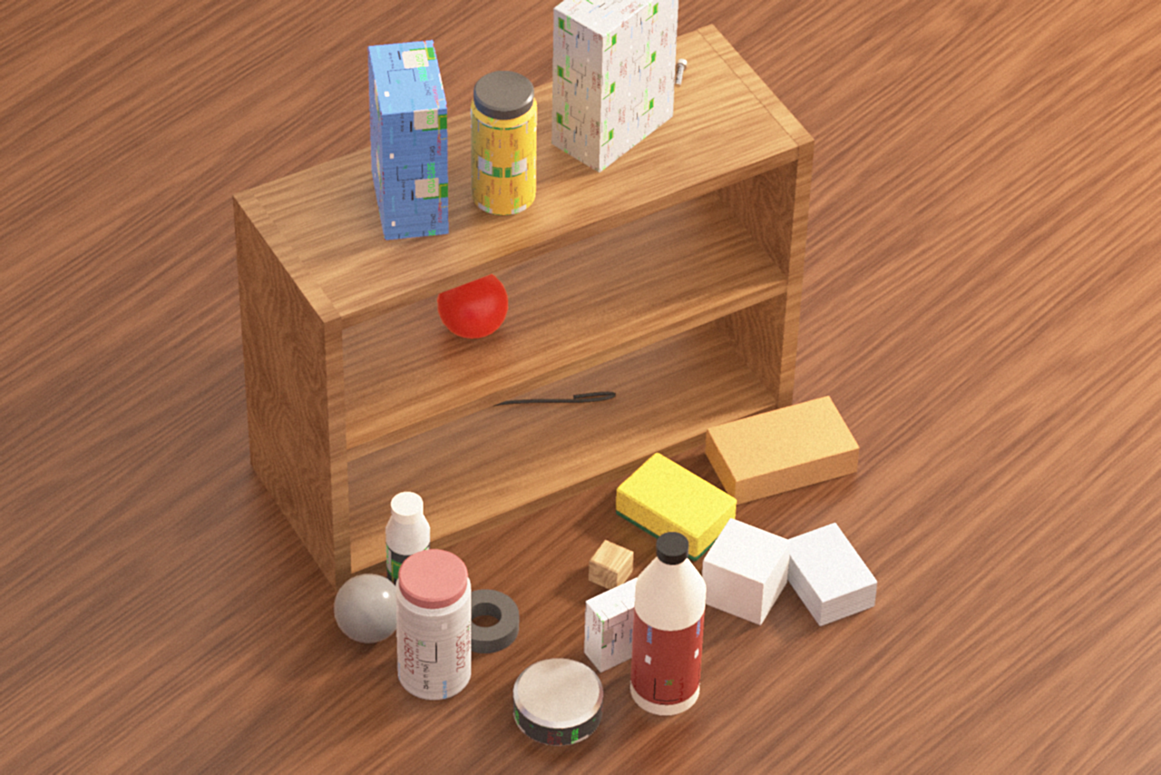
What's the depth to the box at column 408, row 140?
3.37 meters
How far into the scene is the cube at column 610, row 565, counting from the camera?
3.64 meters
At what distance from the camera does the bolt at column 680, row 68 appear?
3.62 meters
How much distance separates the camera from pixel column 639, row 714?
3.55 meters
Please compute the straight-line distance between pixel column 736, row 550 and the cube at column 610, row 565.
0.13 meters
